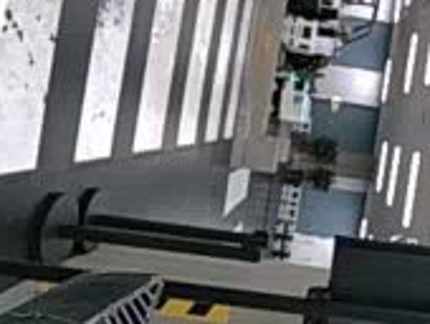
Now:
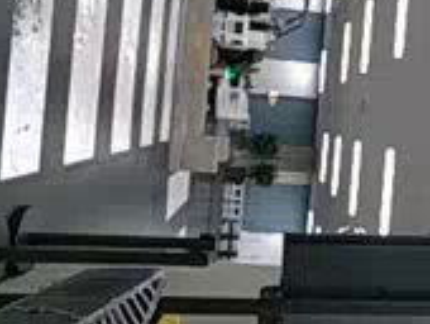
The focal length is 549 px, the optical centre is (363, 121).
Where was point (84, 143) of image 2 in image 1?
[153, 133]
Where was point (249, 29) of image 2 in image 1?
[316, 34]
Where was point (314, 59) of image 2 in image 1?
[379, 68]
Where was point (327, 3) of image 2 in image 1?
[395, 13]
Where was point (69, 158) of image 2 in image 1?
[138, 146]
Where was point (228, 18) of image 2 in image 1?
[298, 23]
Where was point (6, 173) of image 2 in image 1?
[80, 156]
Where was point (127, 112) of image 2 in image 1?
[195, 107]
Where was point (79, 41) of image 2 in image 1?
[156, 36]
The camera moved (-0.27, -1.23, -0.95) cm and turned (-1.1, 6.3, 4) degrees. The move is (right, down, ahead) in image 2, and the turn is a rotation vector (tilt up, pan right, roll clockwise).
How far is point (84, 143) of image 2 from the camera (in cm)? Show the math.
Match in image 1: (153, 133)
Lens distortion: small
Without the rotation = (153, 133) rotated by (1.1, -6.3, -4) degrees = (82, 140)
Disparity in y = 140 - 143 = -3 px, too small to triangulate
Depth by eye ~ 334.3 cm
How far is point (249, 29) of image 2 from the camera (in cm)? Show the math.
Match in image 1: (316, 34)
Lens distortion: small
Without the rotation = (316, 34) rotated by (1.1, -6.3, -4) degrees = (248, 27)
Disparity in y = 27 - 29 = -2 px, too small to triangulate
Depth by eye ~ 960.4 cm
